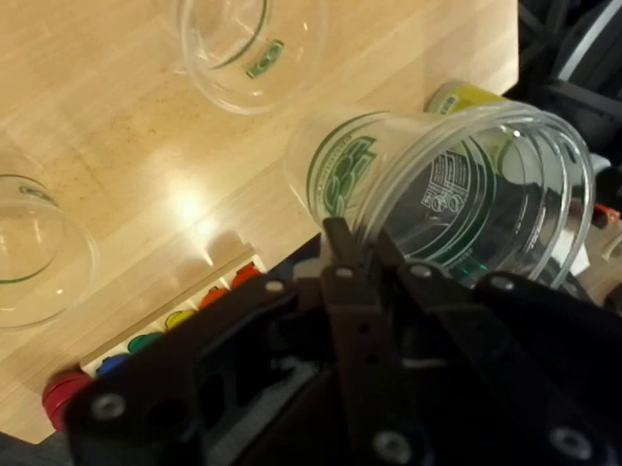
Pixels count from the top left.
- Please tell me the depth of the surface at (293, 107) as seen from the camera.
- 0.449 m.
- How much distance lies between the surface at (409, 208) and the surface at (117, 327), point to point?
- 0.368 m.
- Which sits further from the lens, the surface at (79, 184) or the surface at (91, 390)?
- The surface at (79, 184).
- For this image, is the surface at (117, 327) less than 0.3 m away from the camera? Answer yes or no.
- No.
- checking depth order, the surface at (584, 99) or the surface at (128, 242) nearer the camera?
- The surface at (128, 242).
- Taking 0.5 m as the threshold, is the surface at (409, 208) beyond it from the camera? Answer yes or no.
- No.
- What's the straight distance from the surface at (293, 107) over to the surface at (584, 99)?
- 1.437 m.
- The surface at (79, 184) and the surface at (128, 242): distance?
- 0.075 m.
